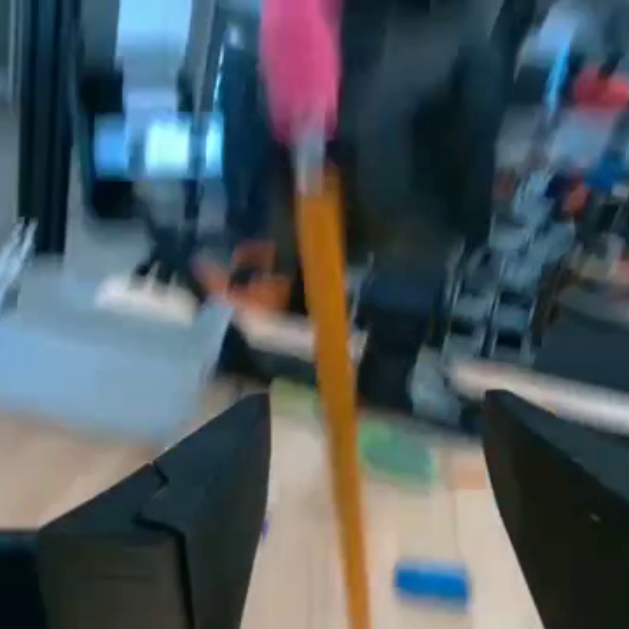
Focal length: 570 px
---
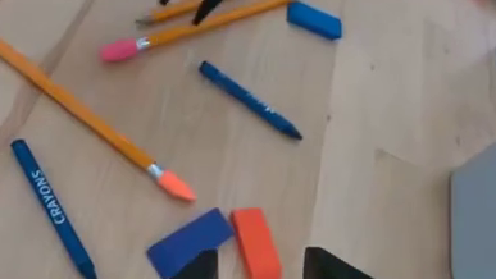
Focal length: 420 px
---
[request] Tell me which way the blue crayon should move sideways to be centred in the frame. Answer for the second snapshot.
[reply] right
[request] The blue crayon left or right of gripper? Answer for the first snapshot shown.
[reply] right
